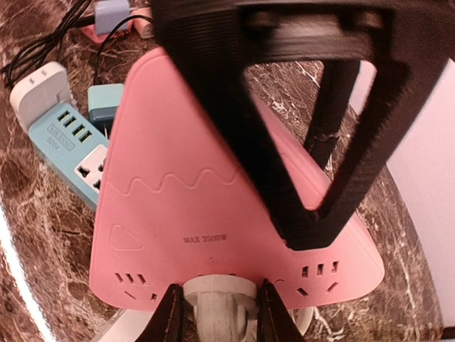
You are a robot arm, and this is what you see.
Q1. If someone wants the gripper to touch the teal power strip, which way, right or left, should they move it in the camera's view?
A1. left

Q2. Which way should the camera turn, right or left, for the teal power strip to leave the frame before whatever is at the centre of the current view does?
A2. right

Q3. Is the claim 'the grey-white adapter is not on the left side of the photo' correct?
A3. no

